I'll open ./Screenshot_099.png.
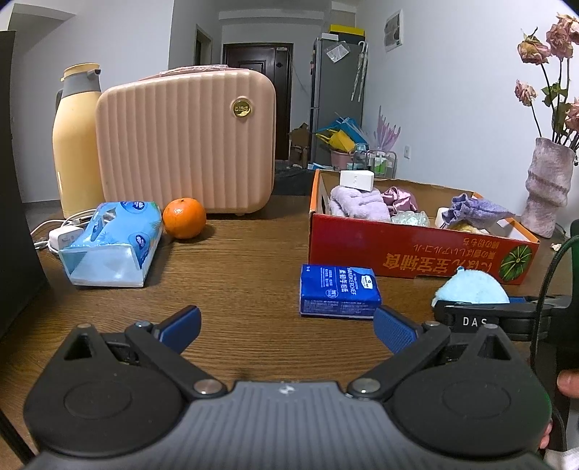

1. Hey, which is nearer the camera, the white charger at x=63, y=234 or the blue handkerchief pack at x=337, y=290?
blue handkerchief pack
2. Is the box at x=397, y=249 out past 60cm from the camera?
no
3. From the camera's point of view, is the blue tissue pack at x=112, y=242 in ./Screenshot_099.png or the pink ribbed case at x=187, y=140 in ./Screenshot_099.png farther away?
pink ribbed case
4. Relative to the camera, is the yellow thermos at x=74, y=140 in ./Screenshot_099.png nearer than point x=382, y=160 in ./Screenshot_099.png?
yes
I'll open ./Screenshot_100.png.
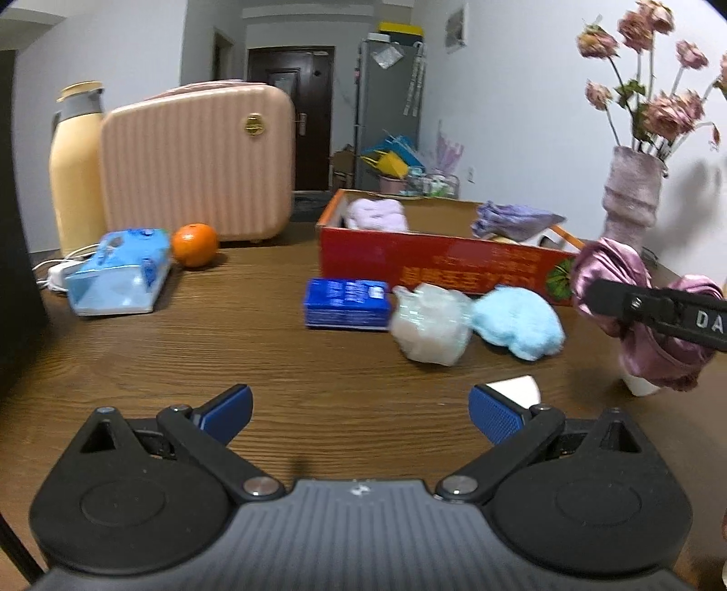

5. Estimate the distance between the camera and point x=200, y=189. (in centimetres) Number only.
41.2
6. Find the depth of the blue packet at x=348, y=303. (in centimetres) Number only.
28.8
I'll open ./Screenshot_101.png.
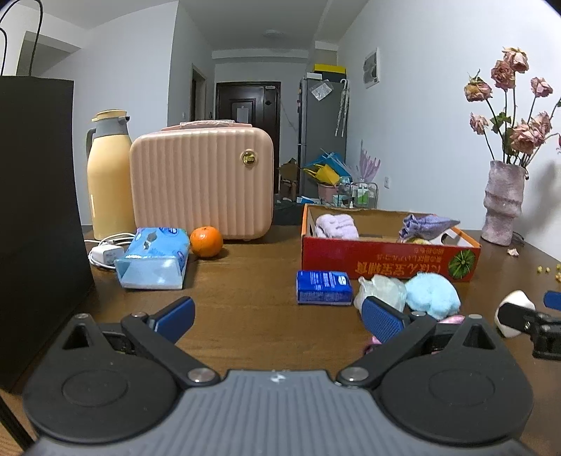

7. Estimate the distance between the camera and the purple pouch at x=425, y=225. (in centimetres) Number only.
40.2
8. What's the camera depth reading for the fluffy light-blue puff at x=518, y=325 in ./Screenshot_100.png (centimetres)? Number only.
26.6
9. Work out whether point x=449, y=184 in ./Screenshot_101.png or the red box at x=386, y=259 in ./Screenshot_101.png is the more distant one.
point x=449, y=184 in ./Screenshot_101.png
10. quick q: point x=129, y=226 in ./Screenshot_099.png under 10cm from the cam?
no
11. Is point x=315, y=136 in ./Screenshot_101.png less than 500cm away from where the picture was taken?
yes
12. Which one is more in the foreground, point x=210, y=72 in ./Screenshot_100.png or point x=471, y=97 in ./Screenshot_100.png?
point x=471, y=97 in ./Screenshot_100.png
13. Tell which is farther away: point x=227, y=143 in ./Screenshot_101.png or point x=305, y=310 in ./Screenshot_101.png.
point x=227, y=143 in ./Screenshot_101.png
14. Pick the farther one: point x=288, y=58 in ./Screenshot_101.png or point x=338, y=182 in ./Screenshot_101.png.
point x=288, y=58 in ./Screenshot_101.png
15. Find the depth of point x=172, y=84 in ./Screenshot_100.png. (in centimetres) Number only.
184.1
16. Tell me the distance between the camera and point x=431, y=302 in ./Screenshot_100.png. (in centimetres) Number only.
24.0
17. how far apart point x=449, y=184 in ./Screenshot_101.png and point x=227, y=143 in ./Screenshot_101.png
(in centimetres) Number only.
114.5
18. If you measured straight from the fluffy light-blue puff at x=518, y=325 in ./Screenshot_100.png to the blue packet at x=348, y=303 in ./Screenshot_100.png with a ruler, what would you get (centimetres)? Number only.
14.7
